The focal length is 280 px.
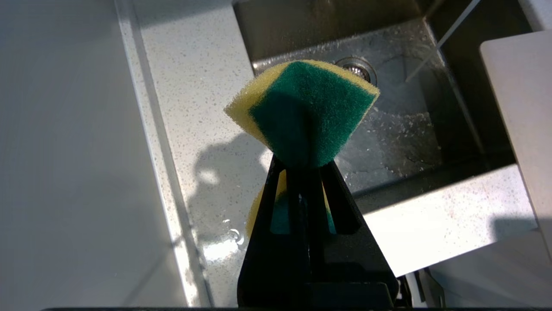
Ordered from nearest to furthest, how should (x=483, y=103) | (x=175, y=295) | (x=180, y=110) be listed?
(x=175, y=295) < (x=180, y=110) < (x=483, y=103)

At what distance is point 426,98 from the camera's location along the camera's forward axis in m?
0.676

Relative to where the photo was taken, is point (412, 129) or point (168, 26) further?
point (412, 129)

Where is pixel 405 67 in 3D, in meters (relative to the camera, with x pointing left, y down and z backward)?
(-0.318, -0.226, -0.690)

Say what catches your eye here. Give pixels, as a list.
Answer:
- yellow-and-green sponge (302, 110)

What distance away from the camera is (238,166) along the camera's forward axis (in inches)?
16.61

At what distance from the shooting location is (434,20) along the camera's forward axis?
67.7 centimetres

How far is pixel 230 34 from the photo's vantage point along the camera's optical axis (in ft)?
1.516

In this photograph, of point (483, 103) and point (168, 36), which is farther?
point (483, 103)

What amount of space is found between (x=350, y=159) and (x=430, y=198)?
0.779 feet

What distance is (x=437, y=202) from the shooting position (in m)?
0.417

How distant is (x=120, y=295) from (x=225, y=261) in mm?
180

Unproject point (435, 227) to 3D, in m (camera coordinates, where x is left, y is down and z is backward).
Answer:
(-0.235, 0.101, -0.410)

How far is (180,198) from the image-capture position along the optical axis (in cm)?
39.7

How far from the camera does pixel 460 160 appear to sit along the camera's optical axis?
0.648 meters

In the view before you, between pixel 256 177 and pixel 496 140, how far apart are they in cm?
55.1

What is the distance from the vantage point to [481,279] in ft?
2.748

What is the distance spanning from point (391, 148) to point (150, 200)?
0.529 metres
